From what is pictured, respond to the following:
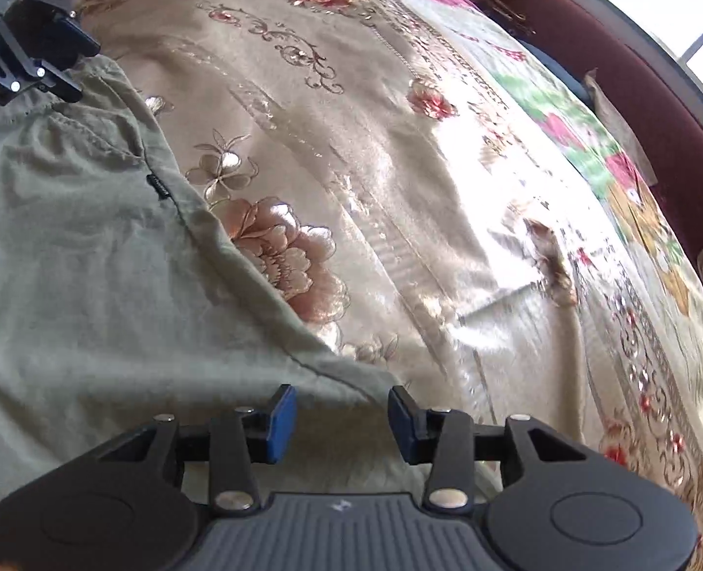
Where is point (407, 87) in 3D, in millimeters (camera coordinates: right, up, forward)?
(61, 214, 349)

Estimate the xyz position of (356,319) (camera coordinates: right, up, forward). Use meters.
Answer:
(0.003, -0.019, 0.206)

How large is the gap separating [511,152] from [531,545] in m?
0.408

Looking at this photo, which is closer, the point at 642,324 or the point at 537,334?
the point at 537,334

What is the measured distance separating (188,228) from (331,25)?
344 mm

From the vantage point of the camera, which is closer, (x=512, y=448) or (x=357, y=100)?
(x=512, y=448)

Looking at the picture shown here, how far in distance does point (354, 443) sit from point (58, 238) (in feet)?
0.651

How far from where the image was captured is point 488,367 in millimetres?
223

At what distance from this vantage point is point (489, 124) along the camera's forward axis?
37.9 centimetres

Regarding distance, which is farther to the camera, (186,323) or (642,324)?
(642,324)

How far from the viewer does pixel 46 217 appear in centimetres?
15.7

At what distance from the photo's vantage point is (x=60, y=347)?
137 millimetres

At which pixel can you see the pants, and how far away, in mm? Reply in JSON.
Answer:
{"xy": [62, 253], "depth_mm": 157}

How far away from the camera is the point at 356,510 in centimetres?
5.1

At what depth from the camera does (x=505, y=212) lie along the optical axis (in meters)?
0.302

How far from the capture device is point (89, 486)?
0.148 ft

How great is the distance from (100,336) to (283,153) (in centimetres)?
17.2

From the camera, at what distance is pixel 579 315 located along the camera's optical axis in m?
0.280
